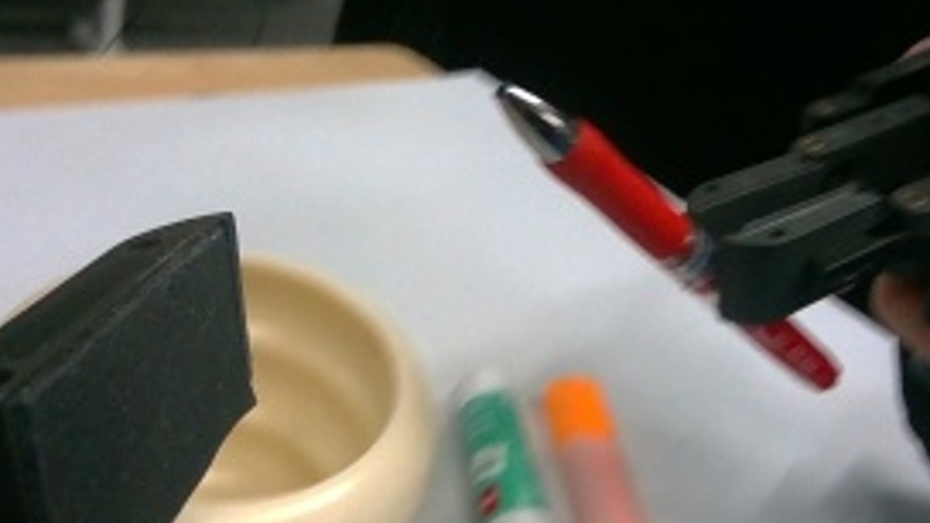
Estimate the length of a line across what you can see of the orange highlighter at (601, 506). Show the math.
Physical size ≈ 2.6 cm
Endpoints: (575, 515), (637, 495)
Size in the image = √((637 - 575)² + (515 - 495)²) = 65 px
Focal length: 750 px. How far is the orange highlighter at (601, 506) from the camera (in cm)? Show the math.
Distance from the camera = focal length × physical size / size in the image = 750 × 2.6 / 65 = 30.0 cm
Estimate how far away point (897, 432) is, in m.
0.439
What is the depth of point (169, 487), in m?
0.073
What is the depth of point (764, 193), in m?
0.181
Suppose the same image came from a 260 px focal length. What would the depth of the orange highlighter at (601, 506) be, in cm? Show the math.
Distance from the camera = focal length × physical size / size in the image = 260 × 2.6 / 65 = 10.4 cm
